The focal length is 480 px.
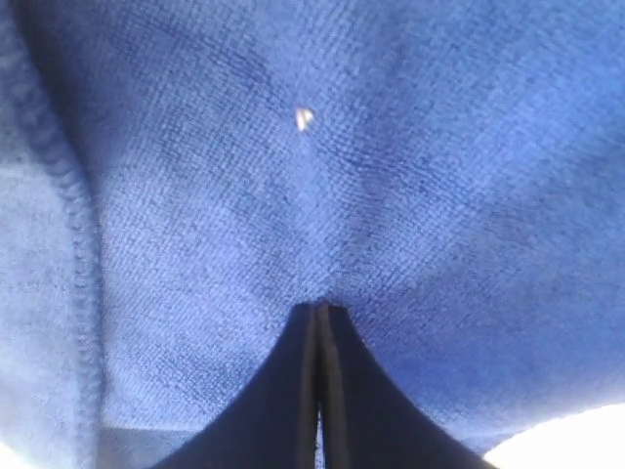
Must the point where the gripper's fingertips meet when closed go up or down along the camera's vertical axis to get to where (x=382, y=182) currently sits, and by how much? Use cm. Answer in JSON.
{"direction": "up", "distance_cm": 3.8}

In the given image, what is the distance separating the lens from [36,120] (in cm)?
9.5

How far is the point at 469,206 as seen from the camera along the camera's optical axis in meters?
0.10

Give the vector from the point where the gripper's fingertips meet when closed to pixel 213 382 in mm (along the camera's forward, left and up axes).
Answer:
(8, 27, -13)

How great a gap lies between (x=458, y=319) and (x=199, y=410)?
2.90 inches

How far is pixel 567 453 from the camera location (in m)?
0.12

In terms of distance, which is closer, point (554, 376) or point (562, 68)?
point (562, 68)

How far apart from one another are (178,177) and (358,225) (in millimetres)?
40

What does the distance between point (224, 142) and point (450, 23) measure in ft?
0.16

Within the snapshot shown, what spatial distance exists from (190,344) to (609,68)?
0.11 meters

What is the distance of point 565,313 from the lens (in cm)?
10.4

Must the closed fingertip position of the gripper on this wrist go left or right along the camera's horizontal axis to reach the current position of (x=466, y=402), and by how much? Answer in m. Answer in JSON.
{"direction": "right", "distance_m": 0.035}

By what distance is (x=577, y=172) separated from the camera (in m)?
0.09

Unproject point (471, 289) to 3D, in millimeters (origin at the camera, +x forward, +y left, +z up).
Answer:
(105, -35, -17)

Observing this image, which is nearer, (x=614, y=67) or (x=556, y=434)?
(x=614, y=67)

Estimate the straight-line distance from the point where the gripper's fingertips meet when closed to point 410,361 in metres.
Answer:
0.02

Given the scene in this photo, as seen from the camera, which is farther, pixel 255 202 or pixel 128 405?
pixel 128 405

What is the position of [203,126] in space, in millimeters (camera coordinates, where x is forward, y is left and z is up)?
(98, 22, 18)

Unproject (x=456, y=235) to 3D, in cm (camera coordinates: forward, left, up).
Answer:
(9.9, -3.0, -0.5)

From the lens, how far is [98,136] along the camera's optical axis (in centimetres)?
10.1

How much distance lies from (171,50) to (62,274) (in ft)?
0.20

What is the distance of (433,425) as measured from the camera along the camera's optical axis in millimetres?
69

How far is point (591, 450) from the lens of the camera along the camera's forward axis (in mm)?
123

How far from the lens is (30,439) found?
0.469ft

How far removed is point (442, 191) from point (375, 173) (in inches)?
0.55
